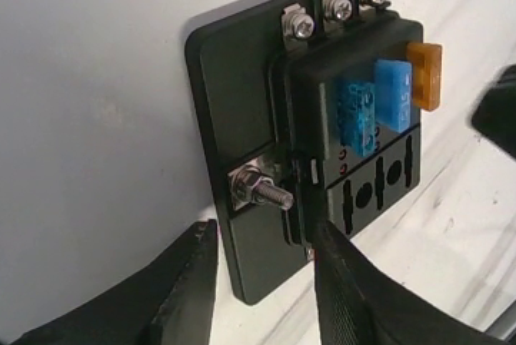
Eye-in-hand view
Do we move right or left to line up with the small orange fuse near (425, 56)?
From the hand's current position, the small orange fuse near (425, 56) is to the right.
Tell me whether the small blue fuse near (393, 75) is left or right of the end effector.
To bring the tool in line with the small blue fuse near (393, 75), nudge it right.
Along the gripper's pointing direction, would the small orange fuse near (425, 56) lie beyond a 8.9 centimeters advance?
no
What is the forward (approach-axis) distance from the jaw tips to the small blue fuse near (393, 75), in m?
The approach-axis offset between the TCP and the small blue fuse near (393, 75) is 0.027 meters.
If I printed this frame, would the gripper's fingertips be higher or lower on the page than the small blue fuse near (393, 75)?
The gripper's fingertips are lower in the frame.
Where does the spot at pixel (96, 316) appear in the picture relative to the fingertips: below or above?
The spot at pixel (96, 316) appears below the fingertips in the picture.
